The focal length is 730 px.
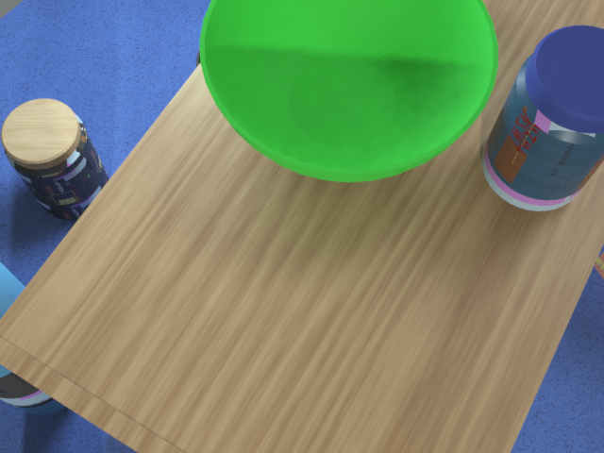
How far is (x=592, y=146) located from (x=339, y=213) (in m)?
0.15

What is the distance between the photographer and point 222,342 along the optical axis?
0.43 meters

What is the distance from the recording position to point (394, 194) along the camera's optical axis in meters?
0.47

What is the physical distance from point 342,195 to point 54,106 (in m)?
0.39

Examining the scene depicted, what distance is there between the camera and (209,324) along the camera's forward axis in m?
0.43

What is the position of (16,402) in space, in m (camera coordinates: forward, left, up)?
(0.672, 0.262, -0.161)

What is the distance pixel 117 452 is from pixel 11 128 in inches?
13.11

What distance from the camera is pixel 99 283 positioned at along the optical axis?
44.5 centimetres

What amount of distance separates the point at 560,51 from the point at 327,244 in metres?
0.17

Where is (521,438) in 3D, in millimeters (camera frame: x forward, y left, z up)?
(728, -218, -210)

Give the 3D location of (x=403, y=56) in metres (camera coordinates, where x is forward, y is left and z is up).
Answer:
(0.503, -0.070, 0.117)

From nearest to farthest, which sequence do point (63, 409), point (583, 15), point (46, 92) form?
1. point (583, 15)
2. point (63, 409)
3. point (46, 92)

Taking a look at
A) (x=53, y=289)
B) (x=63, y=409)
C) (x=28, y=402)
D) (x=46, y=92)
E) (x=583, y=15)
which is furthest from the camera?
(x=46, y=92)

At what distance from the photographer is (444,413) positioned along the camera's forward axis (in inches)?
16.34

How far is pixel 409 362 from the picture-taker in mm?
427

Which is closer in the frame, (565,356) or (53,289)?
(53,289)

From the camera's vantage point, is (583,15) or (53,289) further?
(583,15)

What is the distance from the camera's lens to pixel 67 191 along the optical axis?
29.75 inches

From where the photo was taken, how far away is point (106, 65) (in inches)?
35.64

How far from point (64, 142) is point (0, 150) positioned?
189 mm

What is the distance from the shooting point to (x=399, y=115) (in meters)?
0.49

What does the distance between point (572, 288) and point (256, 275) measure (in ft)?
0.63
